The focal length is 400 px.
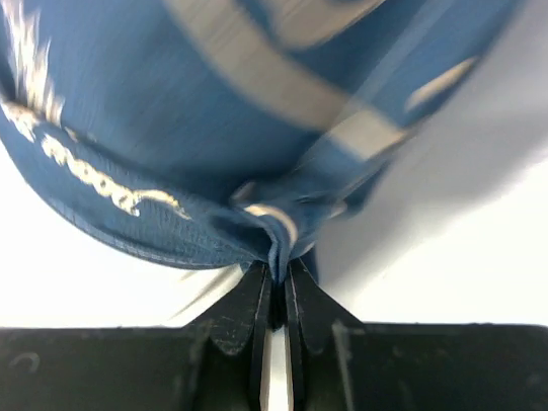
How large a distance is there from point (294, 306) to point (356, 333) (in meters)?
0.061

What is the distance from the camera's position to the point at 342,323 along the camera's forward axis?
0.082 meters

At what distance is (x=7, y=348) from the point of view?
0.033 metres

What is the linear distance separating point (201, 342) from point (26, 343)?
15 mm

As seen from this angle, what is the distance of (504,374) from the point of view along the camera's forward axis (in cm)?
3.0

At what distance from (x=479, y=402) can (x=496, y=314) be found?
0.213 m

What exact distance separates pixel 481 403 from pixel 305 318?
0.184 ft

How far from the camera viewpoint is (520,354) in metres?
0.031

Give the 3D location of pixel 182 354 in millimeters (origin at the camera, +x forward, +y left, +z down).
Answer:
(38, 9, 14)

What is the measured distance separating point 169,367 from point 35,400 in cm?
1.1

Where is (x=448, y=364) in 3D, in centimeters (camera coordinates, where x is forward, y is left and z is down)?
(3.0, -1.4, 1.2)

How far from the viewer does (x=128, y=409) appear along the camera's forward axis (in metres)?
0.030

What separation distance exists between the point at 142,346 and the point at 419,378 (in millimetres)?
22

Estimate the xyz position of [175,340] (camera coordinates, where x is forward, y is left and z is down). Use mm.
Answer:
(38, 9, 13)

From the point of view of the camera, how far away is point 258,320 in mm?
89

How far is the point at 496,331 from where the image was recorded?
0.032m

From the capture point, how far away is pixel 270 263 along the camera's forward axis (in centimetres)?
12.6

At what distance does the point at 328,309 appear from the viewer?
89 millimetres
